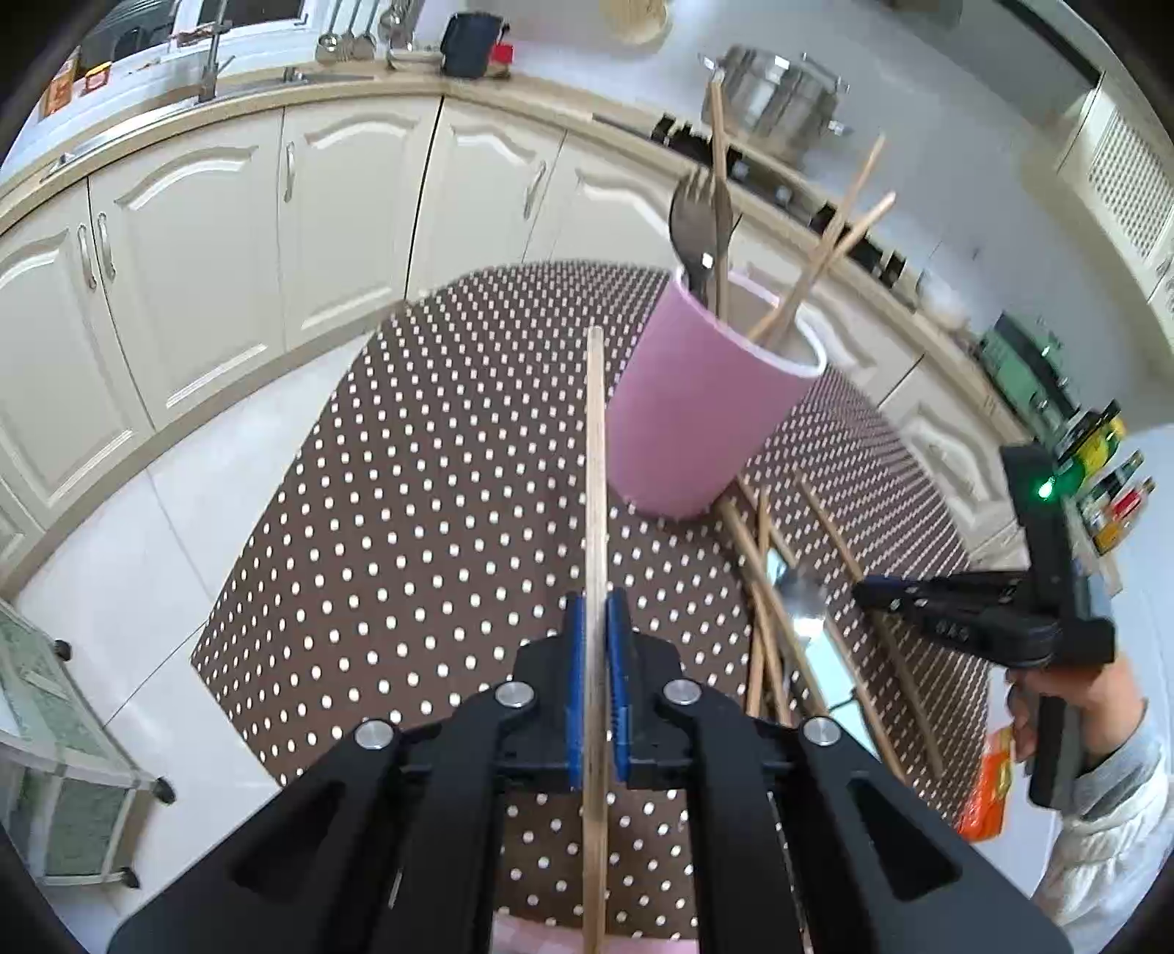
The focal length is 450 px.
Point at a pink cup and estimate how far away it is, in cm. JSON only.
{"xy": [698, 398], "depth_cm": 18.5}
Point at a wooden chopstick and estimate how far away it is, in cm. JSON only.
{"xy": [882, 627], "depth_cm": 25.1}
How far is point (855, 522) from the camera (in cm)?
30.8
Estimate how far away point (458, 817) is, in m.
0.049
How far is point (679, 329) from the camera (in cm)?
17.6
